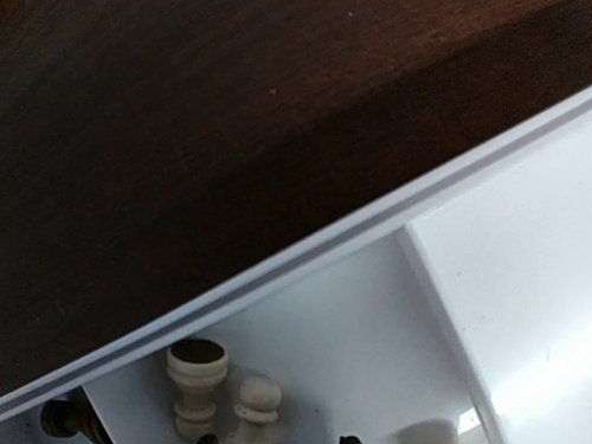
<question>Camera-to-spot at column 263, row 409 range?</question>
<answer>The depth is 9.6 centimetres.</answer>
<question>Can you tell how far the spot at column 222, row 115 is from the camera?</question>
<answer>Around 11.1 centimetres.</answer>
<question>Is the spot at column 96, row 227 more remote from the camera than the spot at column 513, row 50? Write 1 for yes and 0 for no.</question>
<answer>1</answer>
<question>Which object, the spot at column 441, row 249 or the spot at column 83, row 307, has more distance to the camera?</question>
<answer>The spot at column 83, row 307, I'd say.</answer>
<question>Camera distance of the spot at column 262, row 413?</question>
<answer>The spot at column 262, row 413 sits about 9.6 centimetres away.</answer>
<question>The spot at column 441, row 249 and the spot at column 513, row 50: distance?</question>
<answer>It's about 6.2 centimetres.</answer>
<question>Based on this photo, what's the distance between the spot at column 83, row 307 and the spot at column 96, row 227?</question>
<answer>It's about 2.8 centimetres.</answer>
